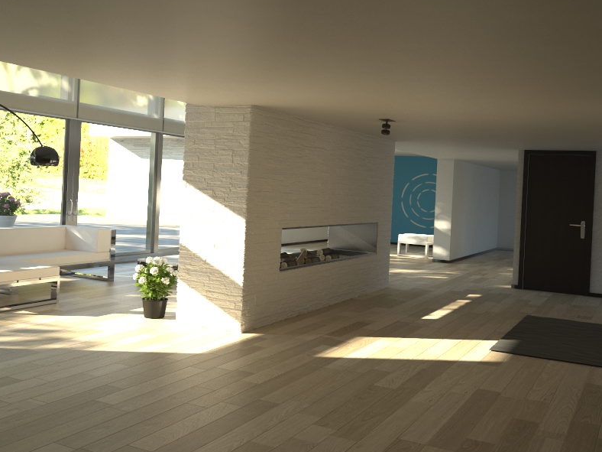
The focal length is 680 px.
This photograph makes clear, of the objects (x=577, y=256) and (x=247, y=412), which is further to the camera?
(x=577, y=256)

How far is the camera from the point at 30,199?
876 cm

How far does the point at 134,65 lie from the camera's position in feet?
13.2

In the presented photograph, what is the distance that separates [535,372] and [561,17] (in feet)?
10.4

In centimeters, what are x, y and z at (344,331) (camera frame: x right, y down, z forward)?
(39, 94, 613)

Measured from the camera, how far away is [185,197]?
6.07m

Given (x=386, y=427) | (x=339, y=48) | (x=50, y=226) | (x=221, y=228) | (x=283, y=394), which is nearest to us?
(x=339, y=48)

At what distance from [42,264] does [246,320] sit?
94.6 inches

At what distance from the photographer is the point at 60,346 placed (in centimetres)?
506

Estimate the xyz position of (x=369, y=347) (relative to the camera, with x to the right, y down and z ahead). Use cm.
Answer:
(55, 98, 556)

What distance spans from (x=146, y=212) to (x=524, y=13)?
29.5 ft

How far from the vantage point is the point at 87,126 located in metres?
9.56

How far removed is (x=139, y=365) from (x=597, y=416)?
2.92 meters

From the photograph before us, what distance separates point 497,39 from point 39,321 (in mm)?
4595

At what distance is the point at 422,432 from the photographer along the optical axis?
365 cm

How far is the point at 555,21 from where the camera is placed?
2.64m

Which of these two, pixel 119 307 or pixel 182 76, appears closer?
pixel 182 76

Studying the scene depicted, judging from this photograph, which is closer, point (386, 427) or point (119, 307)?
point (386, 427)

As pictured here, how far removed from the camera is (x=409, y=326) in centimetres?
650

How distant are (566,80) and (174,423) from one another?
9.54ft

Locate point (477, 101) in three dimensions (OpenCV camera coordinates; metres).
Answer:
(1.29, -0.91, 4.93)

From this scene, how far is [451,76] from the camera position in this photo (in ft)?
13.0

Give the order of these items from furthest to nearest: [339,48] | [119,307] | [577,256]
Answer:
[577,256] → [119,307] → [339,48]
